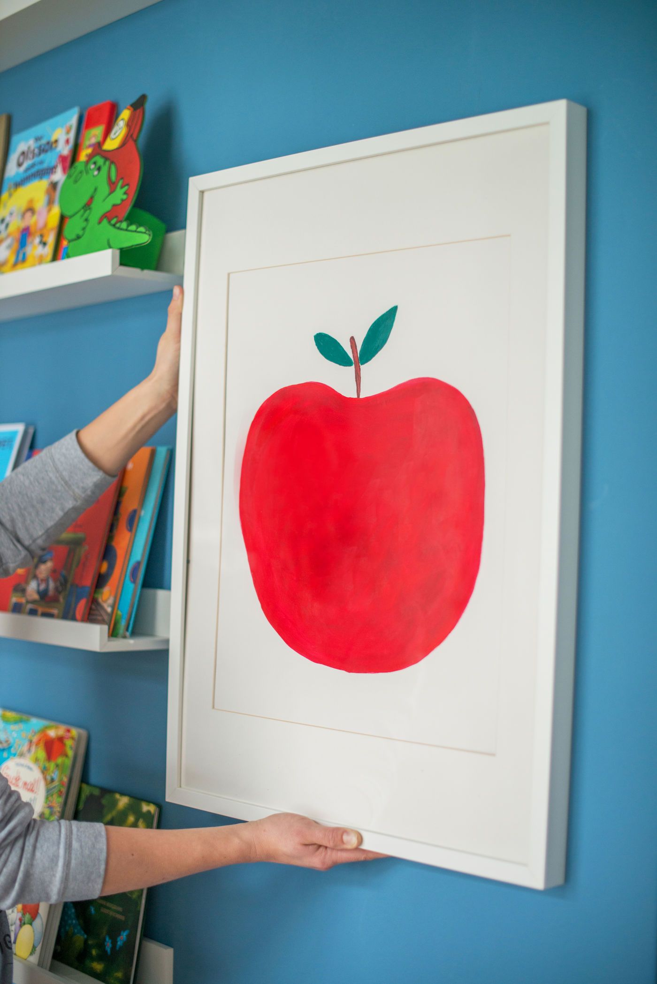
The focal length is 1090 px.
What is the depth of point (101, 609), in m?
1.474
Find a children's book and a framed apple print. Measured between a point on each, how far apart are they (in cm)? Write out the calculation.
Children's book: pixel (142, 546), depth ≈ 146.6 cm
Framed apple print: pixel (386, 491), depth ≈ 119.9 cm
Difference across the image ≈ 32.2 cm
Depth difference = 146.6 - 119.9 = 26.7 cm
Straight-line distance = sqrt(difference across the image^2 + depth difference^2) = sqrt(32.2^2 + 26.7^2) = 41.8 cm
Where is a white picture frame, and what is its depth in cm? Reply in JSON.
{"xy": [551, 579], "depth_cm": 108.7}
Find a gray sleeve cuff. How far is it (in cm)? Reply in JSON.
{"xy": [86, 862], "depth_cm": 112.9}
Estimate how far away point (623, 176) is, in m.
1.123
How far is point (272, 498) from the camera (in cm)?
128.0
